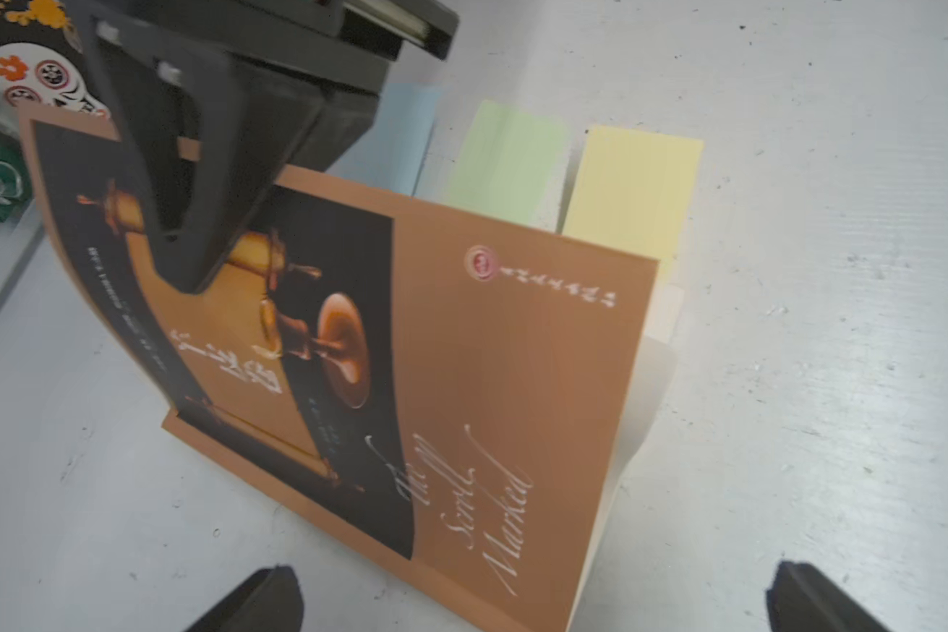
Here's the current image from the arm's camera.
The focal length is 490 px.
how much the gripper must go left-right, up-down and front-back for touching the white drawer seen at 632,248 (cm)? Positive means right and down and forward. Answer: Not visible
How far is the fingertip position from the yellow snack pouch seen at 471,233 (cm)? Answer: Not in frame
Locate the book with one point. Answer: 440,366
